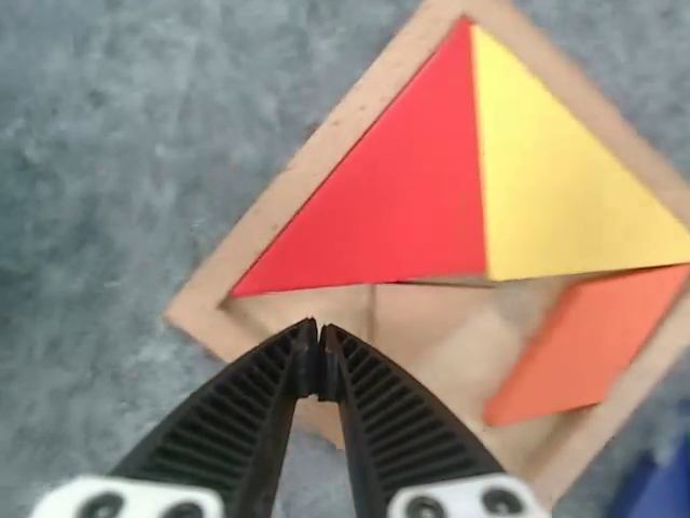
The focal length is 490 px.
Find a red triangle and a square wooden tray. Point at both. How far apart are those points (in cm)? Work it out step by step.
Red triangle: at (399, 206), depth: about 13.5 cm
Square wooden tray: at (325, 141), depth: about 13.3 cm
Gap in the image plane: about 2.7 cm
Depth gap = 13.5 - 13.3 = 0.2 cm
Total distance = sqrt(gap in the image plane^2 + depth gap^2) = sqrt(2.7^2 + 0.2^2) = 2.7 cm
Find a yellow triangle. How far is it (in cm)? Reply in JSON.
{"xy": [550, 183], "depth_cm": 14.0}
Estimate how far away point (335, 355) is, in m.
0.11
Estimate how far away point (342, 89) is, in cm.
13.9
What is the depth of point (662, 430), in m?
0.16
